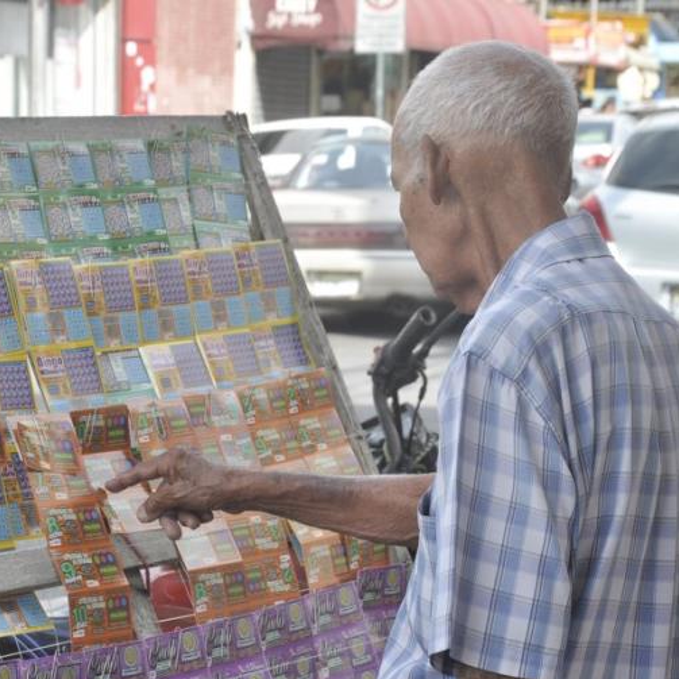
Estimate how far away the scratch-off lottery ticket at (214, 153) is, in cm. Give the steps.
Edges: (188, 153), (239, 153)
True size ≈ 10.8 cm
Size in pixels = 239 - 188 = 51 px
Focal length ≈ 1650 px
Depth = focal length · true size / size in pixels = 1650 · 10.8 / 51 = 349.4 cm
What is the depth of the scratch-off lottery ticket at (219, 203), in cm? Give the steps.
Edges: (191, 203), (246, 203)
True size ≈ 11.7 cm
Size in pixels = 246 - 191 = 55 px
Depth = focal length · true size / size in pixels = 1650 · 11.7 / 55 = 351.0 cm
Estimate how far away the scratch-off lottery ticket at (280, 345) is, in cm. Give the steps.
Edges: (251, 327), (308, 366)
True size ≈ 14.7 cm
Size in pixels = √((308 - 251)² + (366 - 327)²) = 69 px
Depth = focal length · true size / size in pixels = 1650 · 14.7 / 69 = 351.5 cm
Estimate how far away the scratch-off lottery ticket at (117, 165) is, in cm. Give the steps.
Edges: (89, 145), (154, 186)
True size ≈ 15.3 cm
Size in pixels = √((154 - 89)² + (186 - 145)²) = 77 px
Depth = focal length · true size / size in pixels = 1650 · 15.3 / 77 = 327.9 cm
